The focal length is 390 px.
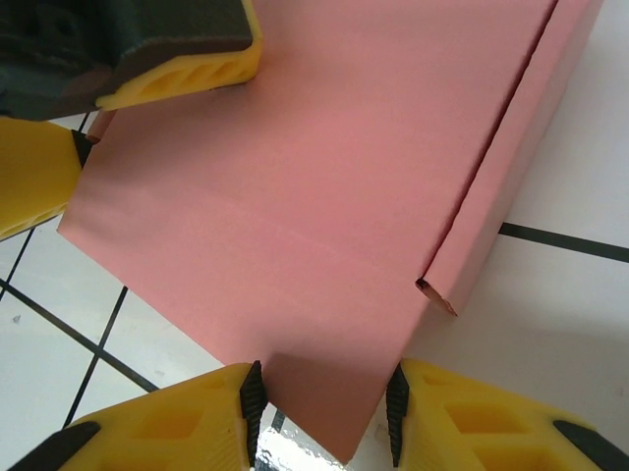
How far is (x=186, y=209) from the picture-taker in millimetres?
121

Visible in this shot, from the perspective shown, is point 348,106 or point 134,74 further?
point 348,106

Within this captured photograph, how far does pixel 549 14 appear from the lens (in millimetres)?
82

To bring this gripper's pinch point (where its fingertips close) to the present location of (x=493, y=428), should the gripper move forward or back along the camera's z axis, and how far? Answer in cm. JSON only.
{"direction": "back", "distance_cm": 2.3}

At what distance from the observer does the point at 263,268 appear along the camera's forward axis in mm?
103

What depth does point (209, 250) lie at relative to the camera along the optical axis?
0.369 feet

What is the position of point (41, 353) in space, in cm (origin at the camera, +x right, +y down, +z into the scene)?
(-14.0, 5.9, 19.7)

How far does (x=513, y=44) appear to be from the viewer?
8.3 centimetres

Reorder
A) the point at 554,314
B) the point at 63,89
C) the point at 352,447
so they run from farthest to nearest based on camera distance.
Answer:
the point at 554,314 > the point at 352,447 > the point at 63,89

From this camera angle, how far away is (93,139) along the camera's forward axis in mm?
157

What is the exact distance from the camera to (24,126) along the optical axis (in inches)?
5.78

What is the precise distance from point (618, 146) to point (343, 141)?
0.269ft

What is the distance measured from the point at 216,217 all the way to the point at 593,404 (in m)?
0.112

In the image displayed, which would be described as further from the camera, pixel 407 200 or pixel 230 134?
pixel 230 134

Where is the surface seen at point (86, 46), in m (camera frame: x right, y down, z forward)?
(-0.035, -0.030, 0.059)

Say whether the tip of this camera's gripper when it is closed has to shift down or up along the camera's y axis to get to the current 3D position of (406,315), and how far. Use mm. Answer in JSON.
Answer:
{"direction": "up", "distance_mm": 18}

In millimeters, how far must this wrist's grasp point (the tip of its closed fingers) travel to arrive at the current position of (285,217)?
43

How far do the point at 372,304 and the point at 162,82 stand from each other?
6.8cm

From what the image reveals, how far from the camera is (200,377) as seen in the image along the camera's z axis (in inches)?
3.16

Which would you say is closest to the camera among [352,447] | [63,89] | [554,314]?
[63,89]

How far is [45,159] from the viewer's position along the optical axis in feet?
0.496

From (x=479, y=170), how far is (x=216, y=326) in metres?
0.077

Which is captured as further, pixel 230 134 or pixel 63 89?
pixel 230 134

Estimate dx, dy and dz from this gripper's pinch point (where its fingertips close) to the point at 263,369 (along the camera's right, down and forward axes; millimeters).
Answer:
(-15, -2, 3)

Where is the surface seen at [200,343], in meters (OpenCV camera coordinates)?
(-0.031, 0.029, 0.107)
